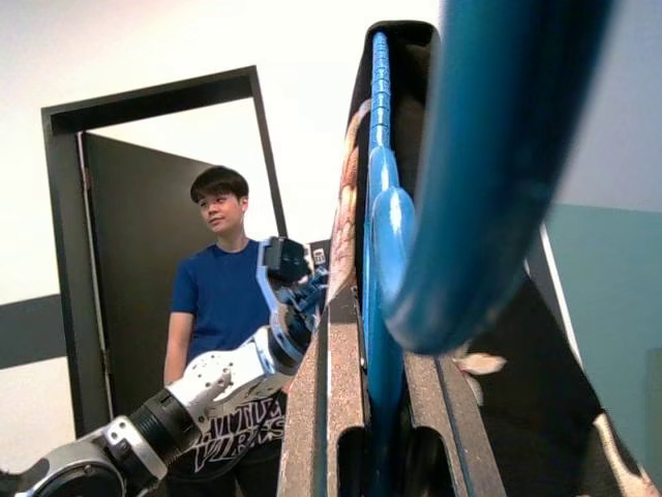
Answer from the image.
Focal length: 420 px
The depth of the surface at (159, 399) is 37 cm.
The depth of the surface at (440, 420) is 7 cm.
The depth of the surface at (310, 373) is 7 cm.
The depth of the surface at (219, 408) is 38 cm.
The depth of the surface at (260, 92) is 146 cm.
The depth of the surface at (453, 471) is 6 cm.
